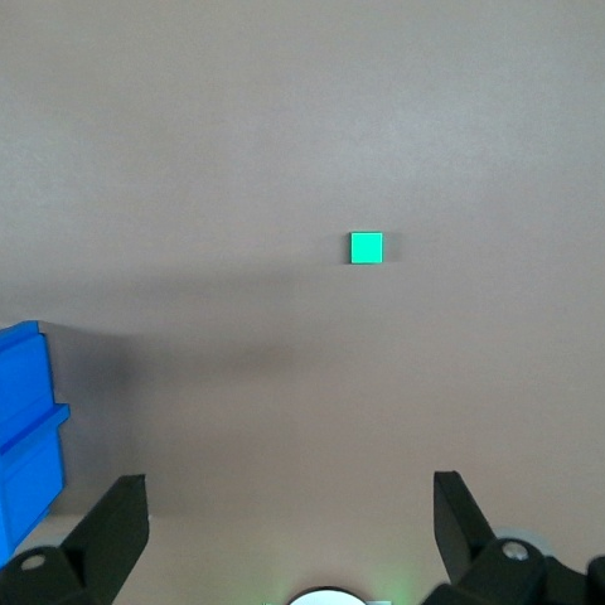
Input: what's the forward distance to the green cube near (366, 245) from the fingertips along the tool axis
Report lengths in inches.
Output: About 16.1 inches
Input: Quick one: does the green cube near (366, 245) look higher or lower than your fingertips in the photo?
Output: Higher
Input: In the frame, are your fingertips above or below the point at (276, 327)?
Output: Below
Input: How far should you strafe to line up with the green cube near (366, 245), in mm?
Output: Right 64 millimetres
